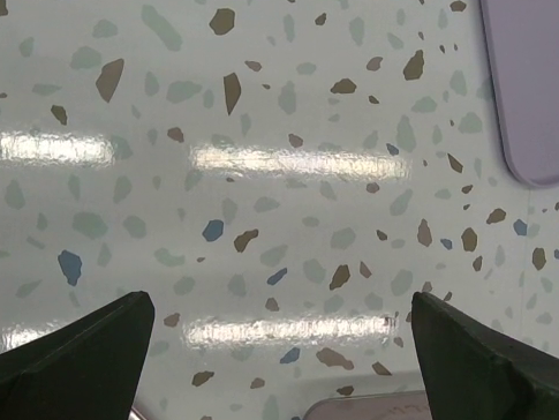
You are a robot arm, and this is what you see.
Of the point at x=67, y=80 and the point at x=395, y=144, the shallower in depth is the point at x=67, y=80.
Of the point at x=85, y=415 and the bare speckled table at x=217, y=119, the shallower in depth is the point at x=85, y=415.
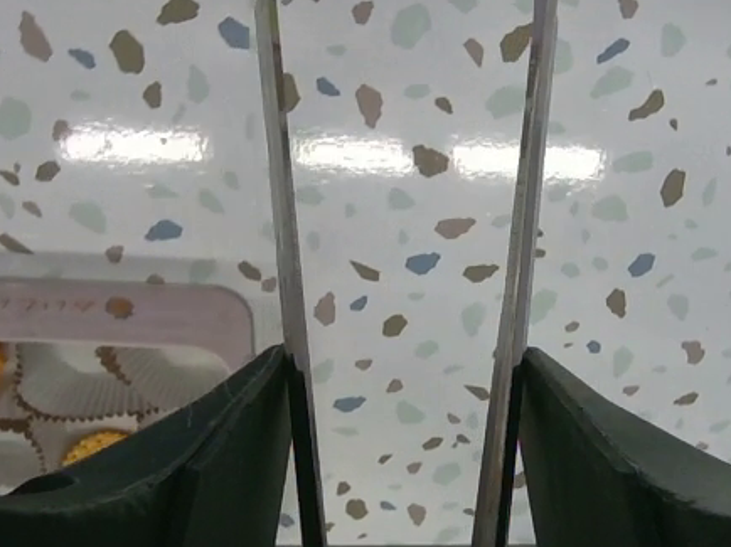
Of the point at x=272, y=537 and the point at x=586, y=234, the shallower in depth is the point at x=272, y=537.
